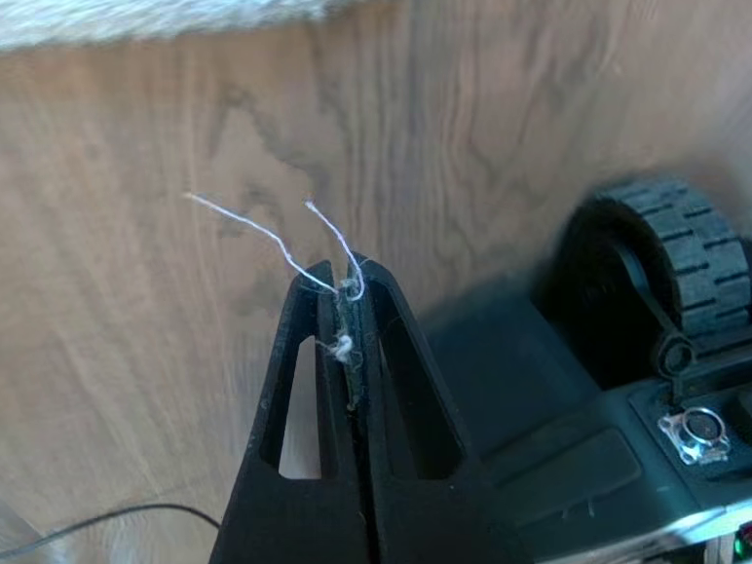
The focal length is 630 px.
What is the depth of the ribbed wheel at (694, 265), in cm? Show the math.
Real size ≈ 12.6 cm
Edge pixels: (611, 188), (748, 315)
Size in pixels = √((748 - 611)² + (315 - 188)²) = 187 px
Depth = focal length × real size / size in pixels = 630 × 12.6 / 187 = 42.4 cm
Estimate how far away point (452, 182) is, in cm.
44.4
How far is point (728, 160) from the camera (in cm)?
50.0
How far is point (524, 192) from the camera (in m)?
0.472
